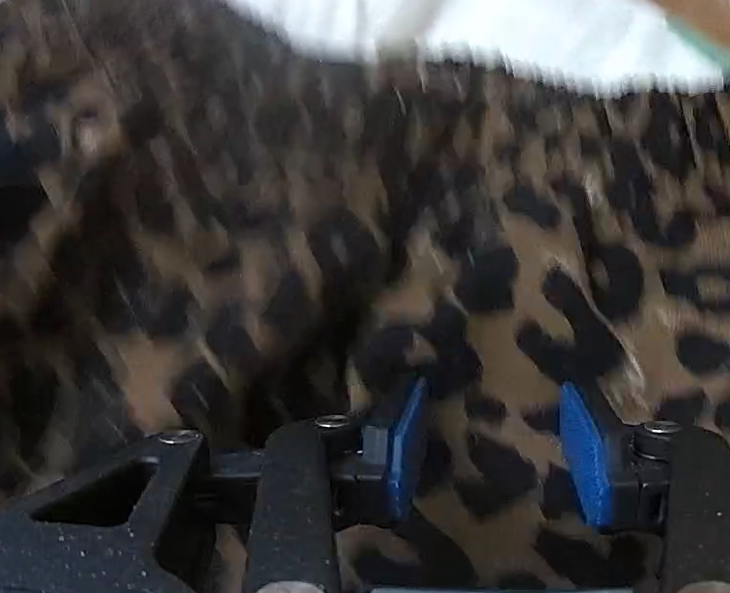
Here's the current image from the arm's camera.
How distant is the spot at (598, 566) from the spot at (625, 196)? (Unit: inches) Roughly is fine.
about 4 inches
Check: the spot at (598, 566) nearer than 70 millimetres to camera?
no
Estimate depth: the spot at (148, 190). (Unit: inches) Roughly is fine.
about 9 inches
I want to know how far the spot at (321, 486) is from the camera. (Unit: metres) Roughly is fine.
about 0.08 metres
